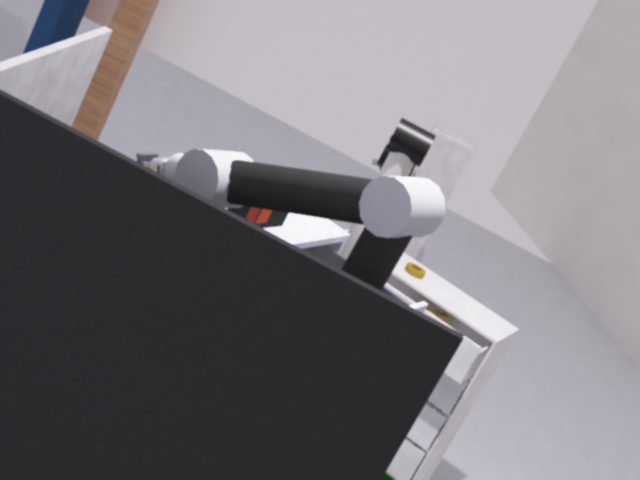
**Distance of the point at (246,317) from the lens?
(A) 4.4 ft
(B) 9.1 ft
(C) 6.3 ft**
C

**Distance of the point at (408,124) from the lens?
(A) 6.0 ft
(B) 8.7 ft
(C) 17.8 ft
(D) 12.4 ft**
B

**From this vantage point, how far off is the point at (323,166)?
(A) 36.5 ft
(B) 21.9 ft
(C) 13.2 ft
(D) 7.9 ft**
B

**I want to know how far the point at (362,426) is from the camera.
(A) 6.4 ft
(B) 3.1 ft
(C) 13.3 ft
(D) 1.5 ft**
A

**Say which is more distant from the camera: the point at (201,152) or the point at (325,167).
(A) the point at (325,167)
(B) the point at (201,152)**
A

